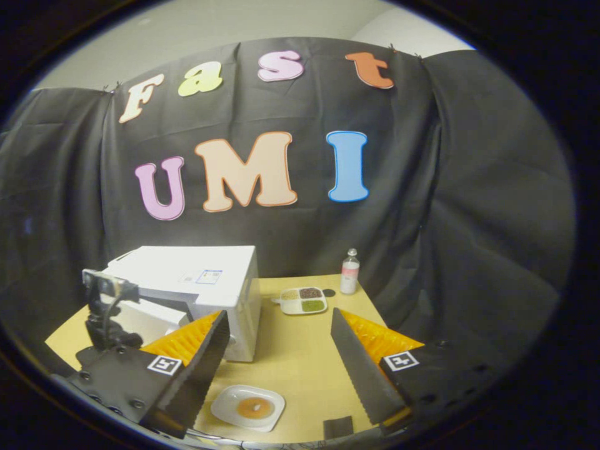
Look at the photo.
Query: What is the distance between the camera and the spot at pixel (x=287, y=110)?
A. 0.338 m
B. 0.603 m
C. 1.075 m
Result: B. 0.603 m
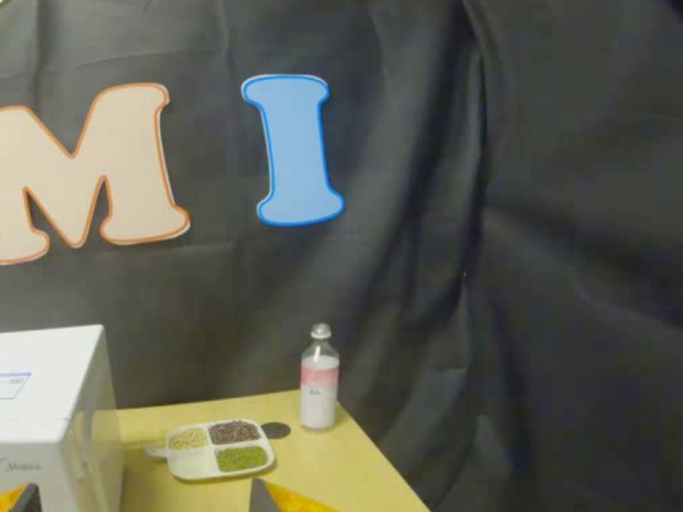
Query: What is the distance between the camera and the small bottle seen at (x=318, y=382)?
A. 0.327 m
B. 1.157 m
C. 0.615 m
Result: C. 0.615 m
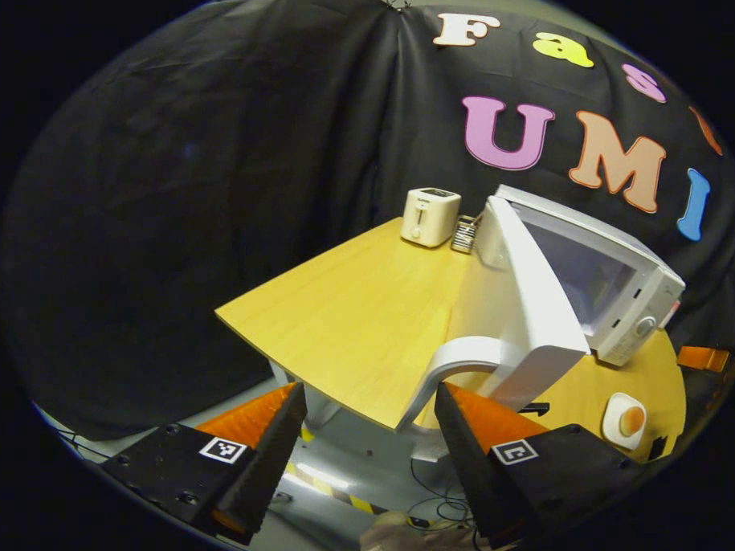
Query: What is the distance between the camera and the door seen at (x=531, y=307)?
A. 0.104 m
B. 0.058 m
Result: A. 0.104 m
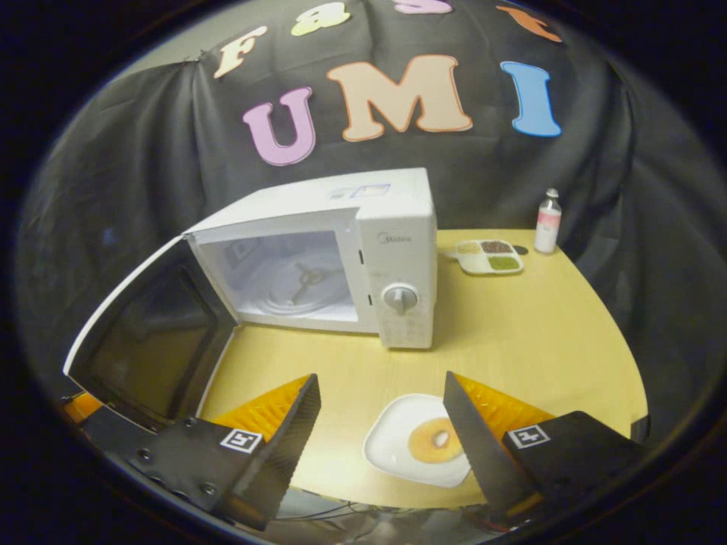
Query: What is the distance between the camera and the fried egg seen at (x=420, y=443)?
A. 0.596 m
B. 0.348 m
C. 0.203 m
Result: C. 0.203 m
